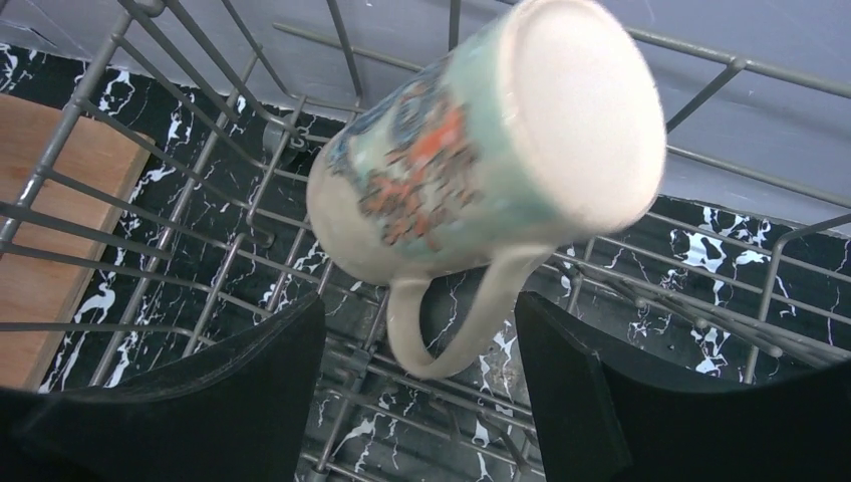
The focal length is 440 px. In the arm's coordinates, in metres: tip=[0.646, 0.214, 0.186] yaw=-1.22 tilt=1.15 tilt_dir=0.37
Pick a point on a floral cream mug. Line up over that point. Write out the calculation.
Floral cream mug: at (472, 171)
Where the gripper would land: (422, 306)
Error right in the picture ≈ 0.015 m
Error up in the picture ≈ 0.023 m
Picture right, in the arm's axes = (cos(yaw), sin(yaw)) = (cos(-1.22), sin(-1.22)) = (0.344, -0.939)
Picture up, in the arm's axes = (-sin(yaw), cos(yaw)) = (0.939, 0.344)
Move = error right · picture right + error up · picture up = 0.015 · (0.344, -0.939) + 0.023 · (0.939, 0.344) = (0.027, -0.006) m
Target = tip + move = (0.646, 0.214) + (0.027, -0.006) = (0.673, 0.208) m
Length of the move = √(0.027² + (-0.006)²) = 0.028 m
Lined up before the move (within 0.02 m)? 0.028 ≥ 0.02, so no
